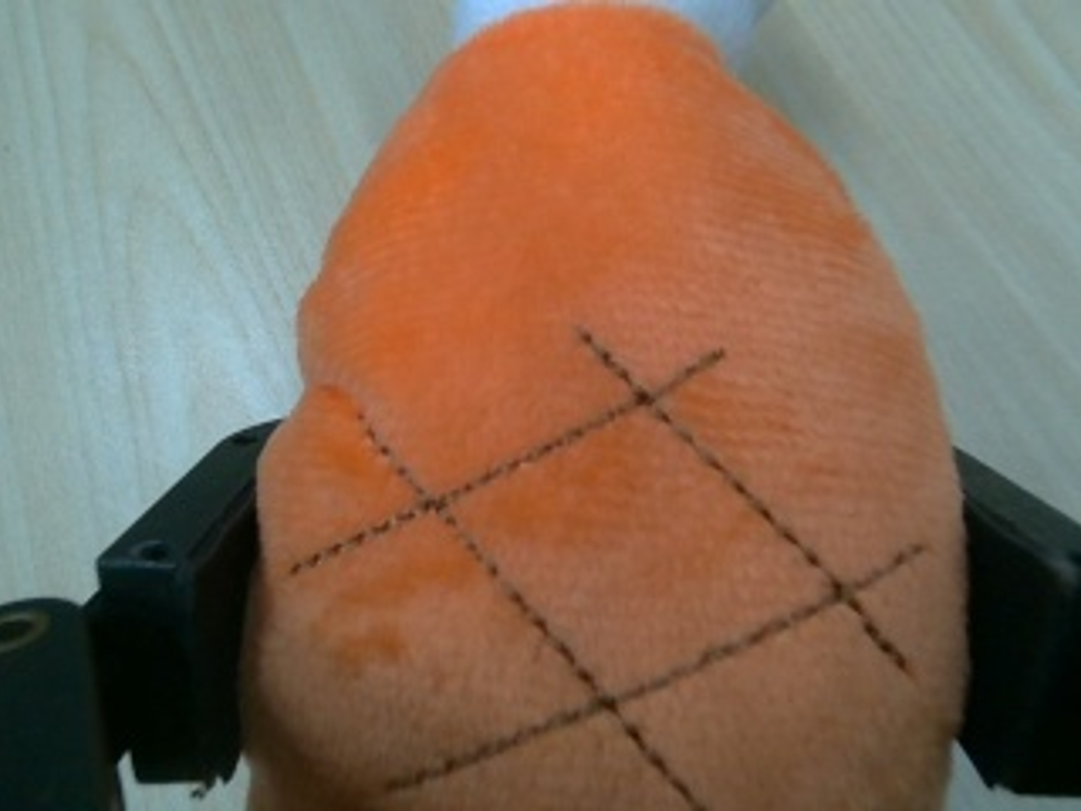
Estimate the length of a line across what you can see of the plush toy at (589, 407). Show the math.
Actual size ≈ 5.8 cm
Endpoints: (298, 407), (937, 407)
Apparent size = 937 - 298 = 639 px
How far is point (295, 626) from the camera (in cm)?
6.3
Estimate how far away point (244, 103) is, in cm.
14.2
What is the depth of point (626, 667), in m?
0.055
